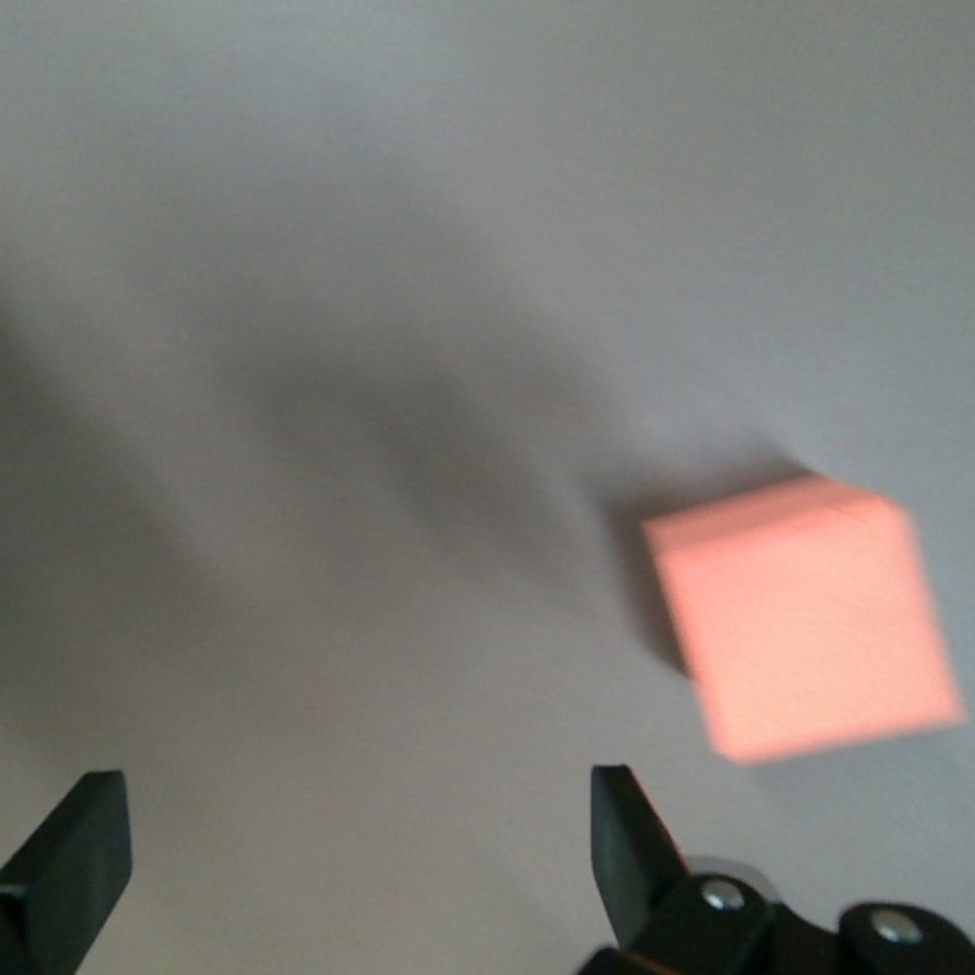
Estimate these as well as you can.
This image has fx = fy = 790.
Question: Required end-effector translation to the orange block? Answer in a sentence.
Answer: Using the gripper's own axes, the move from the fingertips to the orange block is 11.5 cm to the right, 2.5 cm up and 4.9 cm forward.

